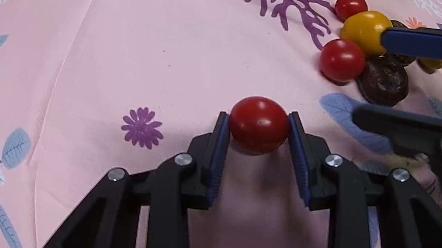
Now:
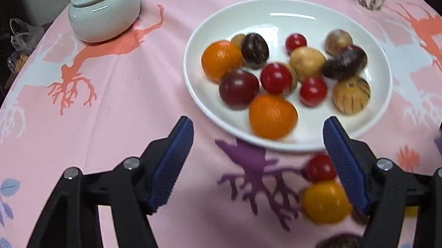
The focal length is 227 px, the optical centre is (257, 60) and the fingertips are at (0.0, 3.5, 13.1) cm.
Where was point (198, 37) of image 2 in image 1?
out of view
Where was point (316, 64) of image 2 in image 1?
out of view
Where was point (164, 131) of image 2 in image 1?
out of view
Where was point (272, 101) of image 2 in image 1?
out of view
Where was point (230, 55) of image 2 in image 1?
out of view
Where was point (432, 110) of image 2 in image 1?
[432, 5]
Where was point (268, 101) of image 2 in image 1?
out of view
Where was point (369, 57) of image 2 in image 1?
out of view
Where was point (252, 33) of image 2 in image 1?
out of view
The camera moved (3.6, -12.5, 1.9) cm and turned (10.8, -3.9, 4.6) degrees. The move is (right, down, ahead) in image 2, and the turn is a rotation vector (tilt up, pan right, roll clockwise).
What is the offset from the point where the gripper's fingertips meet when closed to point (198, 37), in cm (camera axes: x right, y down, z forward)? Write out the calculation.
Match in image 1: out of view, so can't triangulate
Estimated depth ≈ 28.3 cm
Right of the camera ≈ -7.6 cm
Down from the camera ≈ -3.0 cm
Offset = (right, down, depth) − fingertips = (-7.6, -3.0, 28.3) − (0.0, 3.5, 13.1) = (-7.6, -6.5, 15.2) cm
If I closed now, would that point be between the fingertips? no
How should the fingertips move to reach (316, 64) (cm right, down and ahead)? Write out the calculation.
Match in image 1: out of view, so can't triangulate
Estimated depth ≈ 24.5 cm
Right of the camera = (x − centre x) × depth / focal length = (316 − 257) × 24.5 / 227 = 6.4 cm
Down from the camera = (y − centre y) × depth / focal length = (64 − 60) × 24.5 / 227 = 0.4 cm
Offset = (right, down, depth) − fingertips = (6.4, 0.4, 24.5) − (0.0, 3.5, 13.1) = (6.4, -3.1, 11.4) cm
If I closed now, would that point be between the fingertips? no
